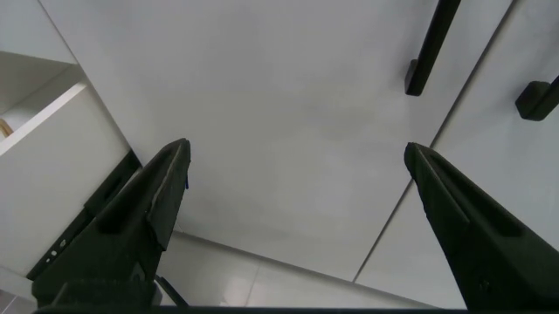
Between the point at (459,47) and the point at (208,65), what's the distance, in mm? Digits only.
225
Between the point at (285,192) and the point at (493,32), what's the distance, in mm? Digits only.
305
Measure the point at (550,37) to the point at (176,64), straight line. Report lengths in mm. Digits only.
315
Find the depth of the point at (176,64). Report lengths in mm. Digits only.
304
